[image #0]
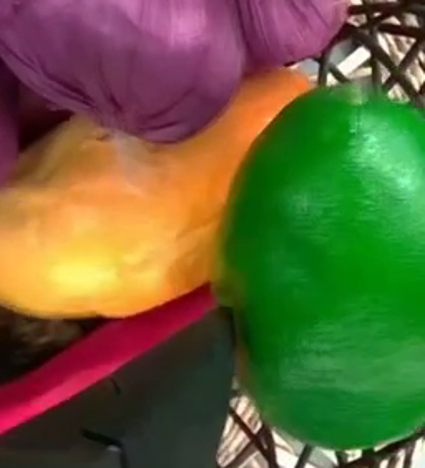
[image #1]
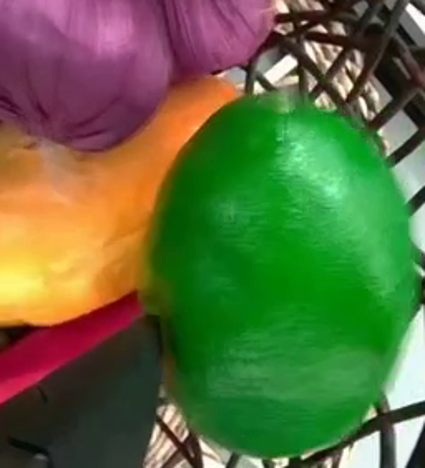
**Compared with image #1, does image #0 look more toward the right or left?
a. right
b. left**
b

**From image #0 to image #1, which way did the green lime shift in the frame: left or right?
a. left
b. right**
a

